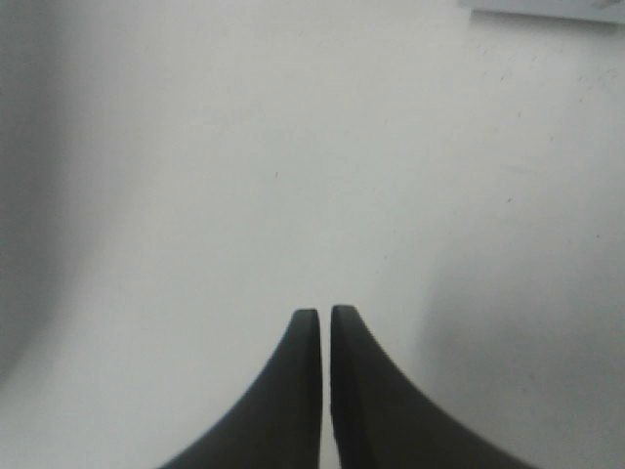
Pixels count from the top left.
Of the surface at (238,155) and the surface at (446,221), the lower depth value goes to the surface at (446,221).
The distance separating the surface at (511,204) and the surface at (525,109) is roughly 1.6 in.
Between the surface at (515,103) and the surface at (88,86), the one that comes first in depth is the surface at (515,103).
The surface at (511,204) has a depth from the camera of 7.8 in.
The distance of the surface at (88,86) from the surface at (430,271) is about 8.5 in.
